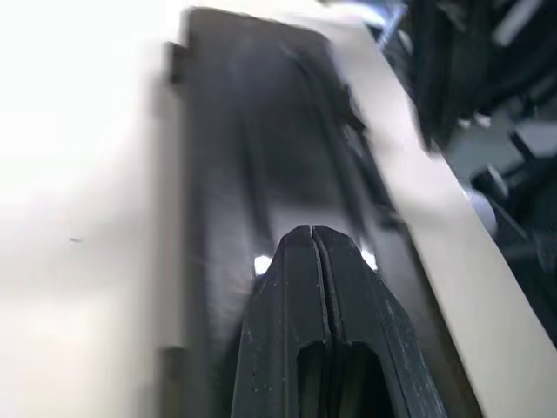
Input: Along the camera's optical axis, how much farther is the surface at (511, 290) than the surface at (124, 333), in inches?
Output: 2.6 inches.
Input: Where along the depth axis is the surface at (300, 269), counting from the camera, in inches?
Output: 2.8 inches.
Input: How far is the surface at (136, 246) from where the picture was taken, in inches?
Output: 4.6 inches.
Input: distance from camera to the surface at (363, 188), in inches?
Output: 4.8 inches.
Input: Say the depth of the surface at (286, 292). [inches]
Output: 2.6 inches.
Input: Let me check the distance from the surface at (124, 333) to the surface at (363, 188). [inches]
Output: 3.5 inches.
